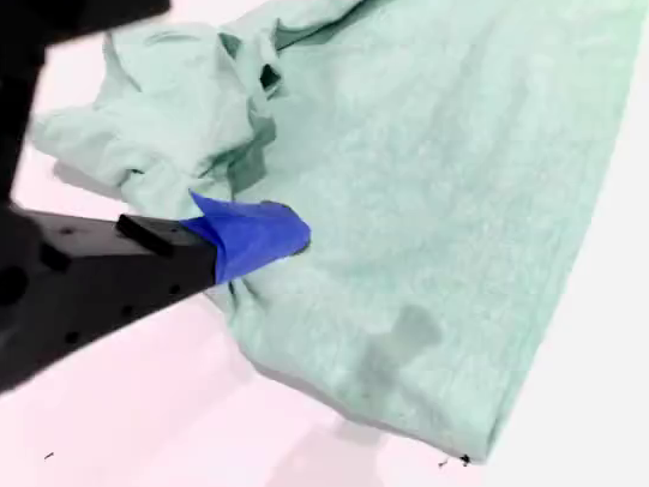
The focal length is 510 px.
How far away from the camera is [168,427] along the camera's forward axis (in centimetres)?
20.4

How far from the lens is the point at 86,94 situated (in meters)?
0.330

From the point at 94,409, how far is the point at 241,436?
0.232 feet

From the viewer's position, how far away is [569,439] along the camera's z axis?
0.484 ft

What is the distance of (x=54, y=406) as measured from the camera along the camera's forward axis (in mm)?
230

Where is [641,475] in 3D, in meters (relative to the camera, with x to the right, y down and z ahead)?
(0.084, 0.068, 0.137)

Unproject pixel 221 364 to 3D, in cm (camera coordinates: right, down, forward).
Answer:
(-4.0, 5.2, 20.6)

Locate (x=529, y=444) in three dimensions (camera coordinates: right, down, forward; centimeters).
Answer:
(6.0, 6.5, 15.1)

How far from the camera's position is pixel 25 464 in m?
0.224

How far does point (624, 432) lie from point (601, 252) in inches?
2.32

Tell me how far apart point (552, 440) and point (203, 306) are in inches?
5.54

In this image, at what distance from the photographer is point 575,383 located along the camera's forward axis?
152 mm

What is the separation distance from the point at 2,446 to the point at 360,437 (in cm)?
16.1

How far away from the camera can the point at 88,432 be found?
0.714 ft

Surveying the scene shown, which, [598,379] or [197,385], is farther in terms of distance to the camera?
[197,385]

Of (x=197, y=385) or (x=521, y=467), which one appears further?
(x=197, y=385)

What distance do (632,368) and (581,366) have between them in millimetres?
13

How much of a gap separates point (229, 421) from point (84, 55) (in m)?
0.285

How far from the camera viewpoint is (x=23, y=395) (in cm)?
24.1

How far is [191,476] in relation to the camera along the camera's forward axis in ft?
0.633
